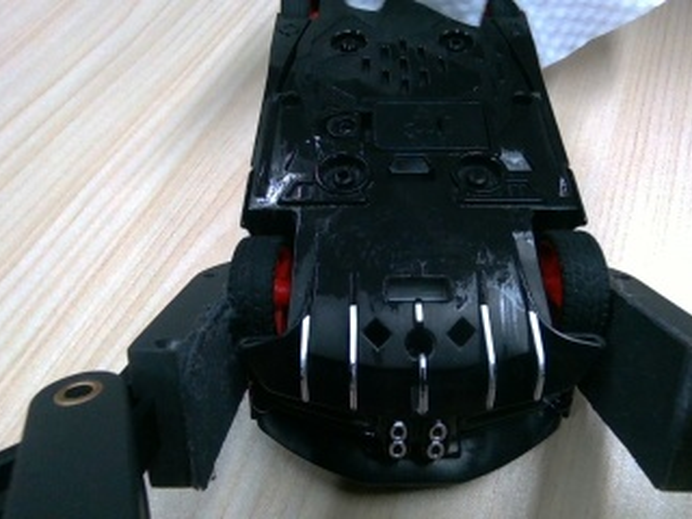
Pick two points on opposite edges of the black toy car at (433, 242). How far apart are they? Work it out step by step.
Actual size ≈ 5.9 cm
Endpoints: (241, 242), (595, 242)
Size in the image = 595 - 241 = 354 px
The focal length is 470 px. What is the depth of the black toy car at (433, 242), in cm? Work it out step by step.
Depth = focal length × actual size / size in the image = 470 × 5.9 / 354 = 7.8 cm
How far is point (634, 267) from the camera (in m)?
0.12
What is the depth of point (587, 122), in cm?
14.0
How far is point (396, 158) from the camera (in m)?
0.08
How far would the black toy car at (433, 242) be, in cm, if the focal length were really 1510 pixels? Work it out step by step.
Depth = focal length × actual size / size in the image = 1510 × 5.9 / 354 = 25.2 cm
